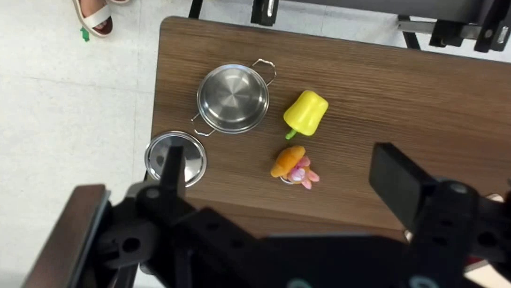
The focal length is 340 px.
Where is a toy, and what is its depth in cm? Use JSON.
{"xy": [291, 168], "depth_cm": 52.3}
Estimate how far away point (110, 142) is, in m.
1.358
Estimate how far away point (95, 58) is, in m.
1.270
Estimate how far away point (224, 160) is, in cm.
55.0
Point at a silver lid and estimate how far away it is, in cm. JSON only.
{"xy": [174, 138], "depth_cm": 53.8}
